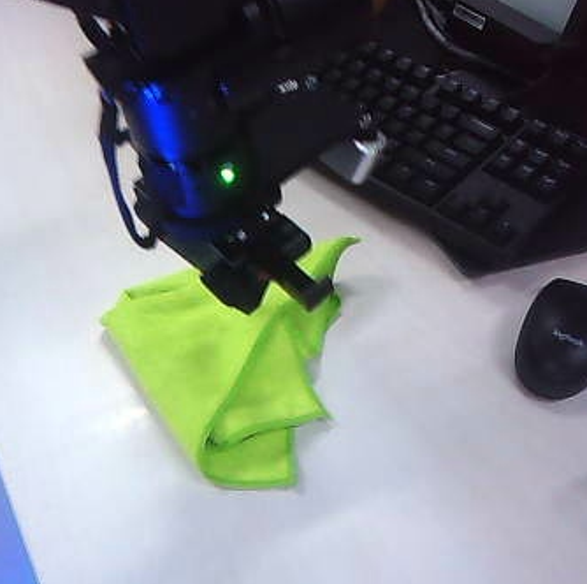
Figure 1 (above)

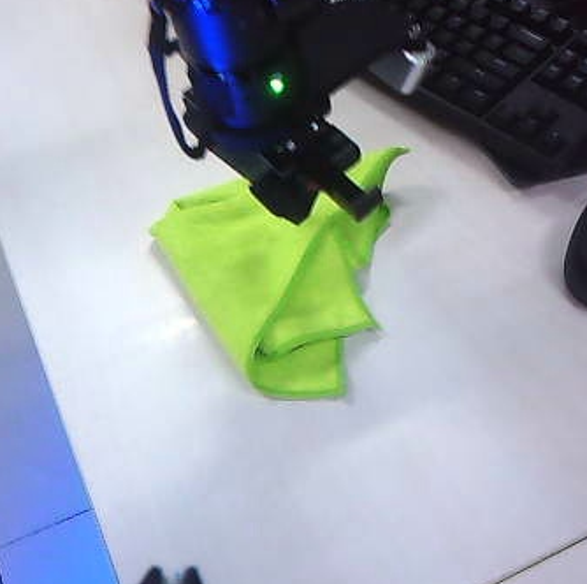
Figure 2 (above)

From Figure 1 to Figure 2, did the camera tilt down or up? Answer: Down.
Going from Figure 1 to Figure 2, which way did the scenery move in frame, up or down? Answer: Up.
